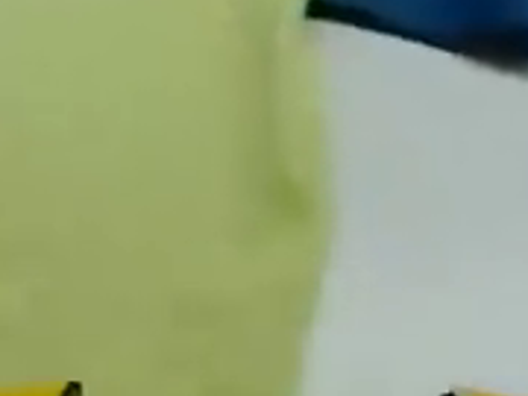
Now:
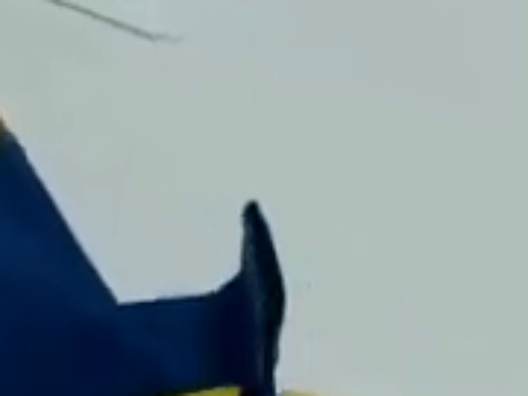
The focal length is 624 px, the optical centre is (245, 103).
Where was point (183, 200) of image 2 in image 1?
out of view
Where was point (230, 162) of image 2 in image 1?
out of view
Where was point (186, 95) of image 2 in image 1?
out of view
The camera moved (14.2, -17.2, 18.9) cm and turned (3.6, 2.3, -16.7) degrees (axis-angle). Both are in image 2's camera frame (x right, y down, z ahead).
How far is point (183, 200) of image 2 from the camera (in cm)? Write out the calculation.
Same point in image 1: out of view, so can't triangulate
Estimated depth ≈ 23.5 cm
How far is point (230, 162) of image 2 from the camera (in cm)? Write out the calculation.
Same point in image 1: out of view, so can't triangulate
Estimated depth ≈ 25.3 cm
